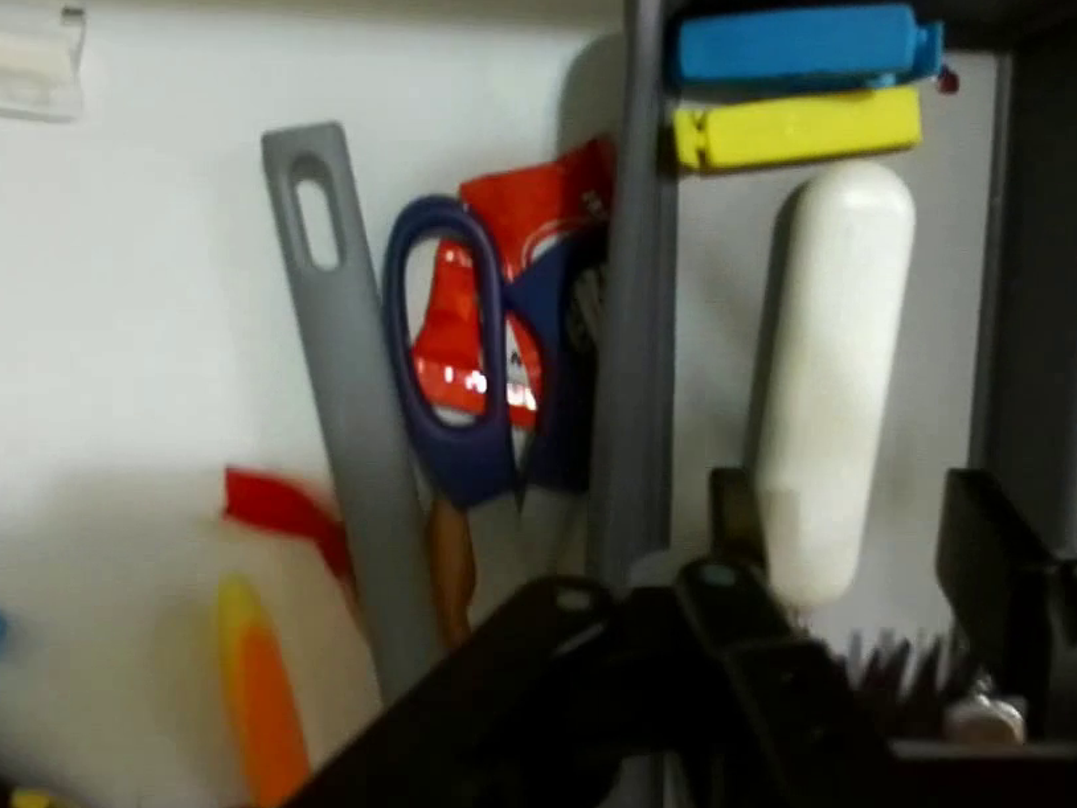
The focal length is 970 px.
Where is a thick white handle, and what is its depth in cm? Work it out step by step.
Location: (839, 348)
Edge pixels: (793, 607), (864, 160)
Apparent span = sqrt((864 - 793)**2 + (607 - 160)**2) = 453 px
True span ~ 11.3 cm
Distance = focal length * true span / apparent span = 970 * 11.3 / 453 = 24.2 cm
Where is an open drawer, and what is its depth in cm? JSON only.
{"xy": [106, 319], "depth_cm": 24.8}
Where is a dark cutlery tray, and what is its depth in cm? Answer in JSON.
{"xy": [630, 388], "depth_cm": 21.6}
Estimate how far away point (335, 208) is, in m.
0.233
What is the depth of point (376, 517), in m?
0.247
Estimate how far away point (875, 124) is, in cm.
23.4
